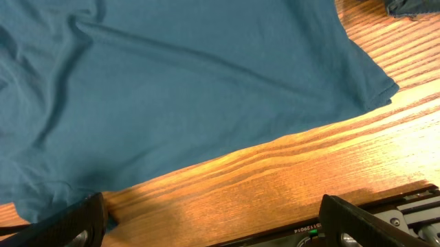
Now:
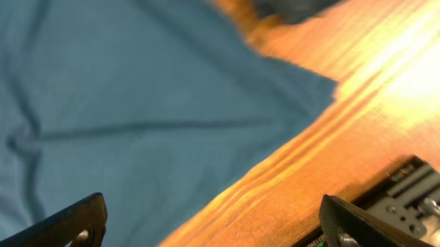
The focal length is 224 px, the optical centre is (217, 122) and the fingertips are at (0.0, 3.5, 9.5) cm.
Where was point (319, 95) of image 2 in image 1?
[380, 91]
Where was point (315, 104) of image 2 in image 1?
[374, 99]
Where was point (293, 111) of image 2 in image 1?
[349, 97]
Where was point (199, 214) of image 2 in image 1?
[211, 162]
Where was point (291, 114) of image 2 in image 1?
[345, 99]
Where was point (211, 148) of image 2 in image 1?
[254, 103]
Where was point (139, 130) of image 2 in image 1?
[190, 60]
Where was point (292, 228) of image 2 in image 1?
[290, 210]
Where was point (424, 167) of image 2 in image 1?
out of view
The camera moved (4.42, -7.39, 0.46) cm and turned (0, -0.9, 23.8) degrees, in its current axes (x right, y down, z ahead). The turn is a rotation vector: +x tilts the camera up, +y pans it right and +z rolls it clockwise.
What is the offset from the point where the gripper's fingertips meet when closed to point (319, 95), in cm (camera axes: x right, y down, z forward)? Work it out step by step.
Match in image 1: (380, 91)
Lens distortion: small
Corrected for the turn = (380, 91) rotated by (0, 0.9, -23.8) degrees = (359, 26)
Disparity in y = 26 - 95 = -69 px
Pixels from centre = 26 - 122 = -96 px
Depth = (focal length * move down - pixels from centre * move ahead) / disparity = (224 * (-7.39) - (-96) * 0.46) / (-69) = (-1655.36 - (-44.16)) / (-69) = -1611.2 / (-69) = 23.4 cm
Right of the camera ≈ 10.7 cm
Down from the camera ≈ -3.0 cm
Offset = (right, down, depth) - fingertips = (10.7, -3.0, 23.4) - (0.0, 3.5, 9.5) = (10.7, -6.5, 13.9) cm
Between the fingers? no
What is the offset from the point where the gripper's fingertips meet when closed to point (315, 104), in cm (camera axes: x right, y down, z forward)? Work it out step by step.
Match in image 1: (374, 99)
Lens distortion: small
Corrected for the turn = (374, 99) rotated by (0, 0.9, -23.8) degrees = (356, 36)
Disparity in y = 36 - 104 = -68 px
Pixels from centre = 36 - 122 = -86 px
Depth = (focal length * move down - pixels from centre * move ahead) / disparity = (224 * (-7.39) - (-86) * 0.46) / (-68) = (-1655.36 - (-39.56)) / (-68) = -1615.8 / (-68) = 23.8 cm
Right of the camera = (x - centre x) * depth / focal length = (315 - 217) * 23.8 / 224 = 10.4 cm
Down from the camera = (y - centre y) * depth / focal length = (104 - 122) * 23.8 / 224 = -1.9 cm
Offset = (right, down, depth) - fingertips = (10.4, -1.9, 23.8) - (0.0, 3.5, 9.5) = (10.4, -5.4, 14.3) cm
Between the fingers? no
